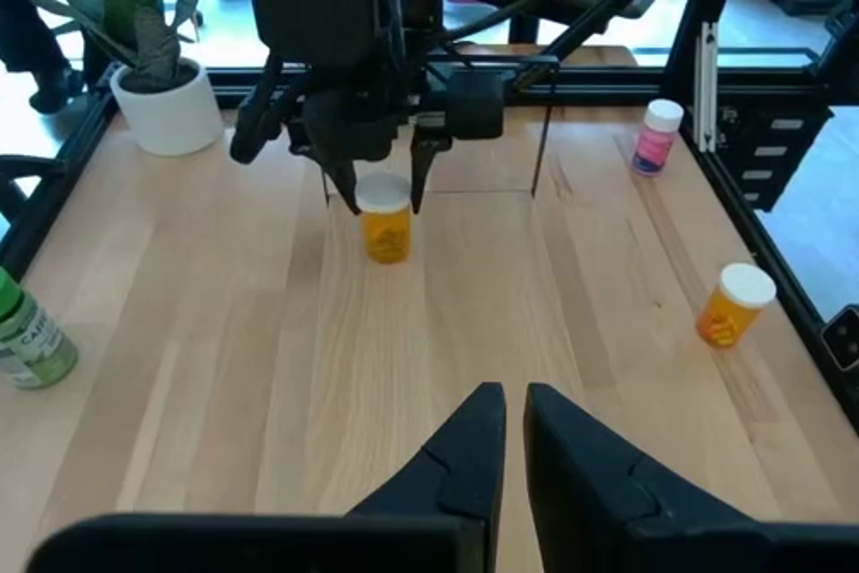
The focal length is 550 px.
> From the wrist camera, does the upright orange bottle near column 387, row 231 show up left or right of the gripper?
My answer: left.
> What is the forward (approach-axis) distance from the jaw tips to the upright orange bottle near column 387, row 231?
Close to 34.8 cm.
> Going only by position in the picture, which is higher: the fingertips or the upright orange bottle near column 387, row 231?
The upright orange bottle near column 387, row 231 is higher in the picture.
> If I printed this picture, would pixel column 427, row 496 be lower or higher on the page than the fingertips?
Pixel column 427, row 496 is lower in the picture.
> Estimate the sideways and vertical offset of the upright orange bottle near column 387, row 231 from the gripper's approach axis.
The gripper should go 7.5 cm to the left and 3.6 cm down.
